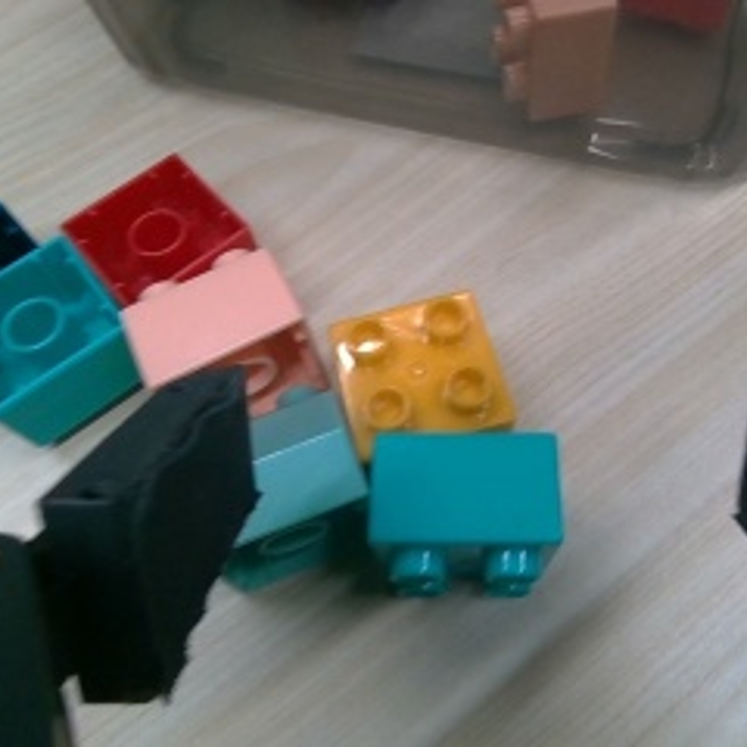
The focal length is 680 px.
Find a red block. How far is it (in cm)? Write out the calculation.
Pixel: (157, 228)
Edges: (98, 272), (219, 197)
Size in pixels = √((219 - 98)² + (272 - 197)²) = 142 px
Real size ≈ 3.2 cm
Distance = focal length × real size / size in pixels = 680 × 3.2 / 142 = 15.3 cm
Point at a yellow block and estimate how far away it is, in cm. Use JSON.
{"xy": [424, 371], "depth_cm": 13.7}
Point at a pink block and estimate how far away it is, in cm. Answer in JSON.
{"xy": [216, 325], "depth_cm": 12.9}
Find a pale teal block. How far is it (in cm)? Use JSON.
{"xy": [303, 477], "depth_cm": 11.6}
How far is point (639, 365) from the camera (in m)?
0.156
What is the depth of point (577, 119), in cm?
18.4
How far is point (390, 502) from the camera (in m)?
0.114
